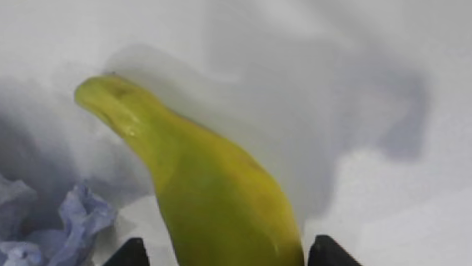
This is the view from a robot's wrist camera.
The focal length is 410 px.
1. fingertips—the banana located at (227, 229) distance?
0.8 in
